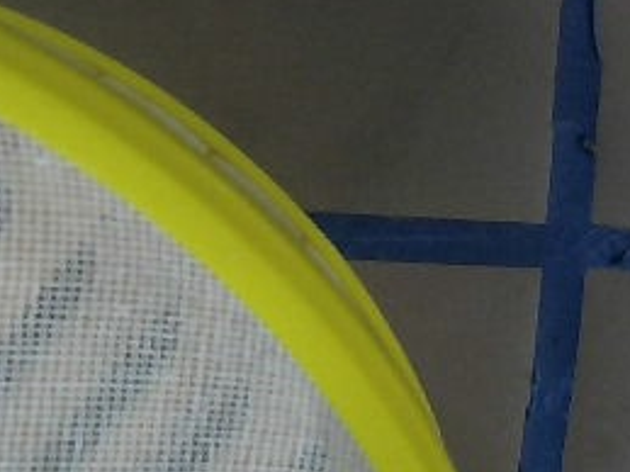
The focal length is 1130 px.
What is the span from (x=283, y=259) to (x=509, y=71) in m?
0.133

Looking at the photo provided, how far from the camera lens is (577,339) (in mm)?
249

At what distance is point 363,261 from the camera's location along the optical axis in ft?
0.802

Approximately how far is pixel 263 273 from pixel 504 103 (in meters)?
0.133

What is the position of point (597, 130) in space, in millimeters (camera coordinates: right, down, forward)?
(61, -23, 242)

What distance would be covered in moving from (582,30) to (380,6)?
43mm

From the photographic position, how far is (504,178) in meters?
0.243

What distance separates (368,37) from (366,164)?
26 millimetres

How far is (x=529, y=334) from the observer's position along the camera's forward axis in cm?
24.8

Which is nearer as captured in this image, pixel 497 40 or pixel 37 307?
pixel 37 307

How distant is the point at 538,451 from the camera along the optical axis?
0.252m

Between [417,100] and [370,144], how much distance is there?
0.043 feet

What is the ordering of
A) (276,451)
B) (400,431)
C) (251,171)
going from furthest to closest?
(251,171), (276,451), (400,431)

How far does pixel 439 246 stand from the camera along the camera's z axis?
0.244 m

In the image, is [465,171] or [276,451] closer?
[276,451]

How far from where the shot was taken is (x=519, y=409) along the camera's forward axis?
251mm

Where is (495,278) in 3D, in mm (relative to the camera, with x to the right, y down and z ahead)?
(39, 9, 246)

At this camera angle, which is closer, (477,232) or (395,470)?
(395,470)

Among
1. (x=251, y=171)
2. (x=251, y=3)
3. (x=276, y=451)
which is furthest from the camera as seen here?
(x=251, y=3)

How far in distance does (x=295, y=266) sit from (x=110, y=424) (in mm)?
55

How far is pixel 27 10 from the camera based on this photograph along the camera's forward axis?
0.234 metres

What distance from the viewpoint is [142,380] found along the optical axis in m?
0.159

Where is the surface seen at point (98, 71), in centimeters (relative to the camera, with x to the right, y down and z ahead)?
(-2.2, -1.7, 12.3)
